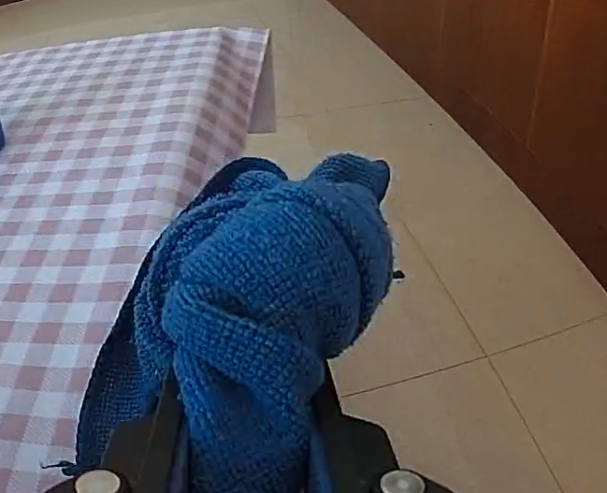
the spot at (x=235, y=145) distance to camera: 18.0 in
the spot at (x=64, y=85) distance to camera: 19.8 in
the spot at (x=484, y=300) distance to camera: 35.7 in
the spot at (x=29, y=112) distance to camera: 18.2 in
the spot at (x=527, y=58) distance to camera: 38.3 in
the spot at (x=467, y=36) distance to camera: 45.9 in
